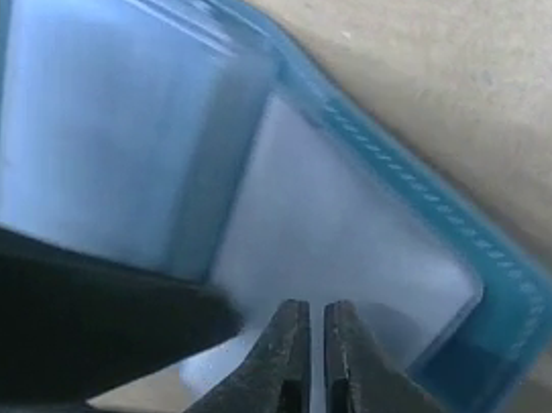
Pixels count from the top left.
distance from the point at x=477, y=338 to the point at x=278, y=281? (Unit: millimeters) approximately 50 mm
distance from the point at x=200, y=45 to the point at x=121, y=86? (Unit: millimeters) approximately 28 mm
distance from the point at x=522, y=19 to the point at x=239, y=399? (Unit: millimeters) approximately 82 mm
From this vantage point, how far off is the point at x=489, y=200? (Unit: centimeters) approximately 14.9 cm
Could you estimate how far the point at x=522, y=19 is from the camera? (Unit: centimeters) approximately 13.5 cm
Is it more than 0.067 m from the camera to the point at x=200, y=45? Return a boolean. true
